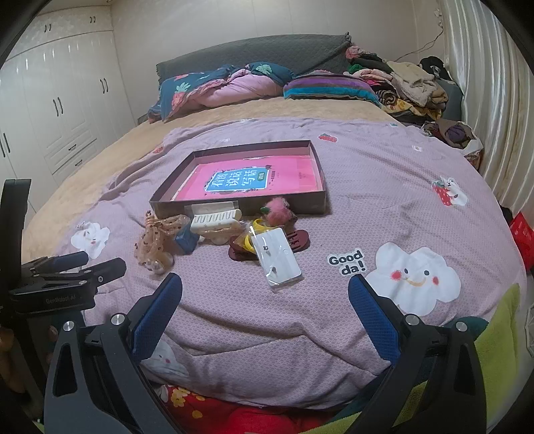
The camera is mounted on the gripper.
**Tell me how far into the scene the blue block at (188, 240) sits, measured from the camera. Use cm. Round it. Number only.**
28

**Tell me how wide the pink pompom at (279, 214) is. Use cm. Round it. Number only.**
4

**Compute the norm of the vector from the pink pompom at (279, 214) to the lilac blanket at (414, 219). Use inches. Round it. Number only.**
9

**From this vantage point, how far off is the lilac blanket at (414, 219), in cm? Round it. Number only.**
27

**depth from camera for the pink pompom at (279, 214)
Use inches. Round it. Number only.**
11

